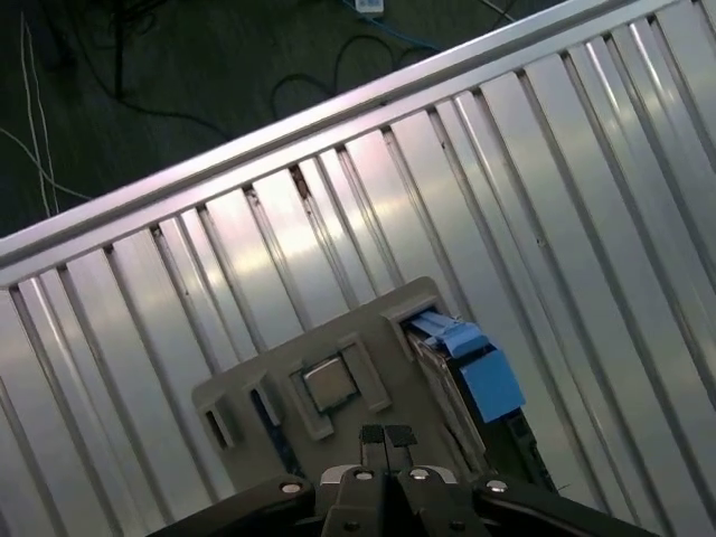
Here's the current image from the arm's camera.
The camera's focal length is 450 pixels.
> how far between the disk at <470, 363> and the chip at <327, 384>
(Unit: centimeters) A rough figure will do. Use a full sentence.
Measured point to point, the disk at <470, 363> and the chip at <327, 384> are 16 cm apart.
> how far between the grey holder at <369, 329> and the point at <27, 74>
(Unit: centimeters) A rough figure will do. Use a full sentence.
Measured point to point, the grey holder at <369, 329> and the point at <27, 74> are 138 cm apart.
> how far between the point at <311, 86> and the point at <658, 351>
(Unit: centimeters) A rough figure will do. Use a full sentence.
Measured point to point, the point at <311, 86> and the point at <658, 351> are 109 cm apart.
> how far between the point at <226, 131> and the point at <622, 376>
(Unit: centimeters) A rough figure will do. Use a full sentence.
Measured point to point, the point at <226, 131> and the point at <622, 376> are 112 cm apart.
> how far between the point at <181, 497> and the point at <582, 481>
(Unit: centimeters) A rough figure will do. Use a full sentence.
Measured point to point, the point at <181, 497> and the point at <582, 481> are 32 cm apart.
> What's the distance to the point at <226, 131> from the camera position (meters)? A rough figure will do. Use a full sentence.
The z-distance from the camera to the point at <226, 131> is 1.20 m.
